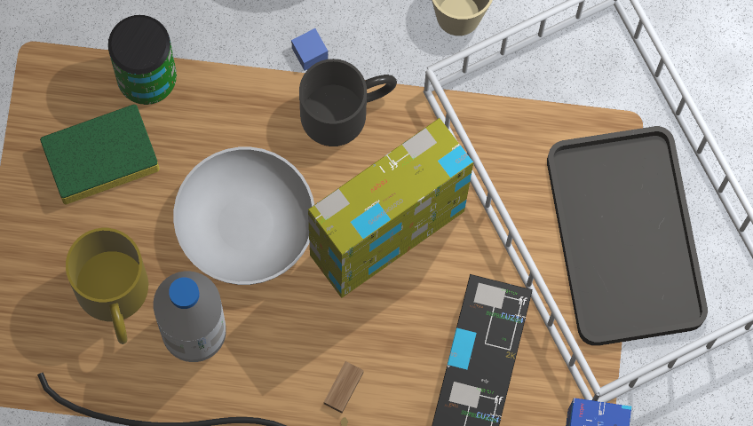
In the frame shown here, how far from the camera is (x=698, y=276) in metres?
2.90

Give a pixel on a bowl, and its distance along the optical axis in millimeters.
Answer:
(243, 216), 2932 millimeters

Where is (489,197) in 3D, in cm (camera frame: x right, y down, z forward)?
(12.1, -1.7, 288.9)

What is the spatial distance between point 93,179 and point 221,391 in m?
0.27

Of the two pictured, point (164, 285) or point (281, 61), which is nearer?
point (164, 285)

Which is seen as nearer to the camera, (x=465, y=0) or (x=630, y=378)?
(x=630, y=378)

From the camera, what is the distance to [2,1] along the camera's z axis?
2.99m

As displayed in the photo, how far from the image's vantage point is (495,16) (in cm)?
299.6

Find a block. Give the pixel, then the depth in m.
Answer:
(309, 49), 2.953 m

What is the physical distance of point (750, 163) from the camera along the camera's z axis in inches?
116.49

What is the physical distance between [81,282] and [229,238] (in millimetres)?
167

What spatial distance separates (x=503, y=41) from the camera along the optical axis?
2.93 m

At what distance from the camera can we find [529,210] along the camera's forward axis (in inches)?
115.83

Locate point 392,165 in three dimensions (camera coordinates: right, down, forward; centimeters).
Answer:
(1.6, -4.8, 273.9)

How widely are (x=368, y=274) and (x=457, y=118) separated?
193 millimetres

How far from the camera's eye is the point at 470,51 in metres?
2.90

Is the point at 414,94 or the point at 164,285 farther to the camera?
the point at 414,94

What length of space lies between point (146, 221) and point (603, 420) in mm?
543

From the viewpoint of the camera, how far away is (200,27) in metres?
2.99
